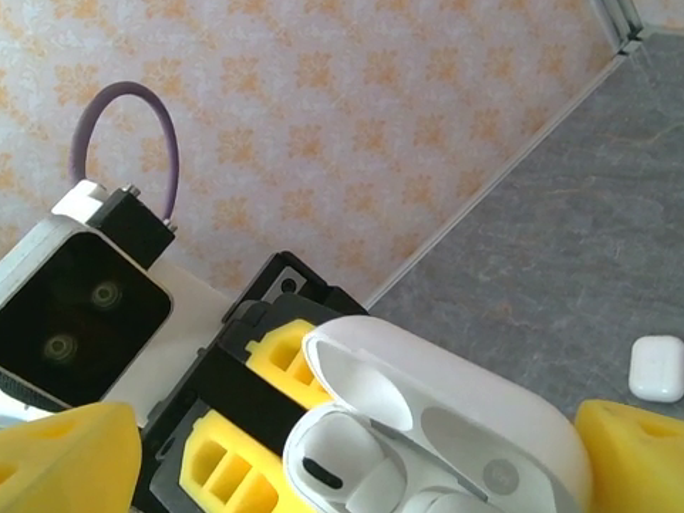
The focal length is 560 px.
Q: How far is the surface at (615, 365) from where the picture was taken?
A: 52.8cm
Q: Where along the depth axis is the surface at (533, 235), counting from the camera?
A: 68.4cm
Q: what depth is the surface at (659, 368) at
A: 48.1cm
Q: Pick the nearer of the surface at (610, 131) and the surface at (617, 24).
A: the surface at (610, 131)
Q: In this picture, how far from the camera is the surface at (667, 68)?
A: 69.8cm
